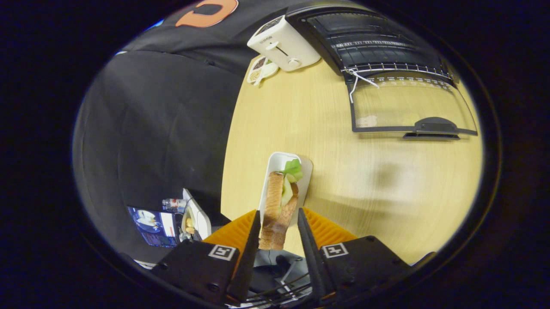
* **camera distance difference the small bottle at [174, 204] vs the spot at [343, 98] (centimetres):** 32.3
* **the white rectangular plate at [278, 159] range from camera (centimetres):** 28.0
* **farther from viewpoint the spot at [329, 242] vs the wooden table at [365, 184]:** wooden table at [365, 184]
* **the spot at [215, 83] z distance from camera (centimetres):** 59.6
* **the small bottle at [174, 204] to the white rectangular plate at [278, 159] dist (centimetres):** 71.0
